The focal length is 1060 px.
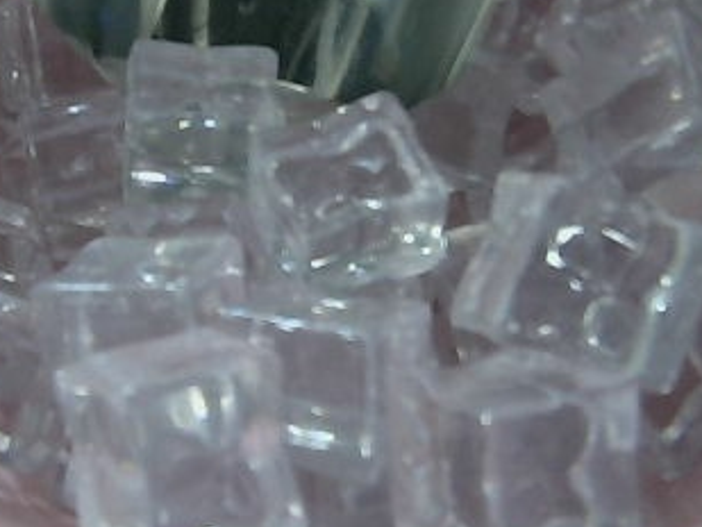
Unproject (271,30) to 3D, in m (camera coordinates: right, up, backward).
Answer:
(-0.010, 0.030, -0.137)

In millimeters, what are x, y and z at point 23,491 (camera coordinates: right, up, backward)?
(-47, -33, -148)

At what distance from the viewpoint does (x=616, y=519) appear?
12.9 cm

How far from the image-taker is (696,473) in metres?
0.143

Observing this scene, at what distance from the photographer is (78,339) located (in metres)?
0.120

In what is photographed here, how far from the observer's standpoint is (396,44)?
13.7 centimetres

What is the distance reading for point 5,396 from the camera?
6.11 inches

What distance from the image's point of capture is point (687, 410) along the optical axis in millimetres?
154

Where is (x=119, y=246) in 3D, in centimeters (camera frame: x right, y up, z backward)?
(-2.9, 0.2, -13.2)

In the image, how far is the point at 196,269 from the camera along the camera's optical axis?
0.124 meters

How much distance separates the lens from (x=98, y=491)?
11.3 centimetres

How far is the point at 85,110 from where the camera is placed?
0.179m
